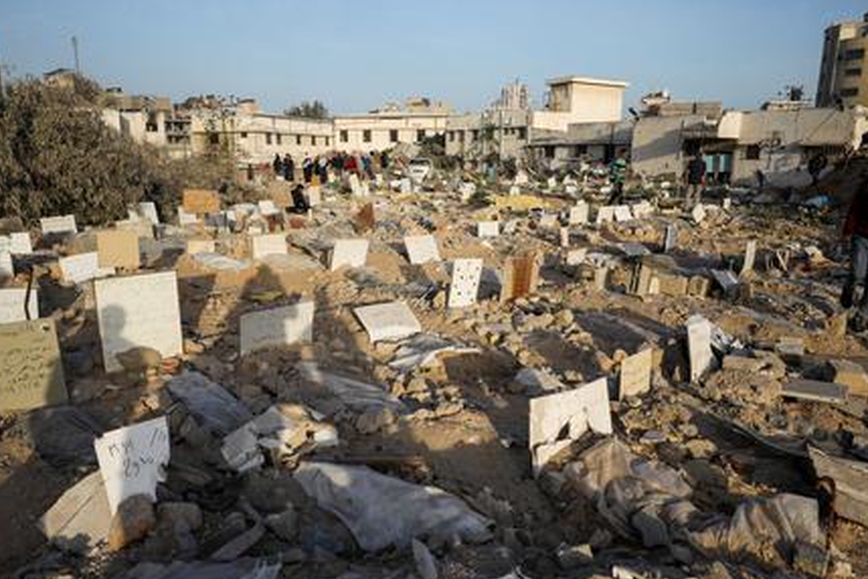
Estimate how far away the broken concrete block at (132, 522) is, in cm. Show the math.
Endpoints: (132, 496), (132, 544)
Physical span ≈ 24.6 cm
Span in the image = 544 − 496 = 48 px
Focal length ≈ 620 px
Distance from the camera = focal length × physical span / span in the image = 620 × 24.6 / 48 = 317.8 cm
